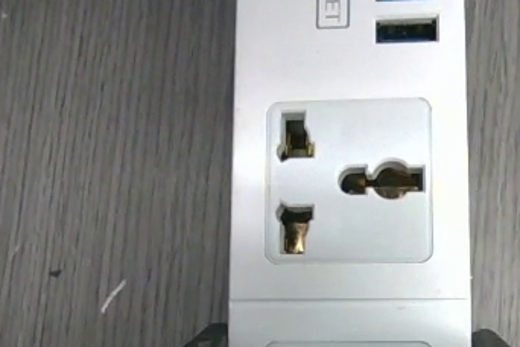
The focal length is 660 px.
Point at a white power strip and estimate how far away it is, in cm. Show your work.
Pixel: (351, 286)
Edges: (230, 263), (470, 263)
Apparent span = 470 − 230 = 240 px
Real span ≈ 4.7 cm
Distance from the camera = focal length × real span / apparent span = 660 × 4.7 / 240 = 12.9 cm
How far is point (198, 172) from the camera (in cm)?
16.9
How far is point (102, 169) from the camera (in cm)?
17.1
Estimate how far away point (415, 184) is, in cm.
13.1
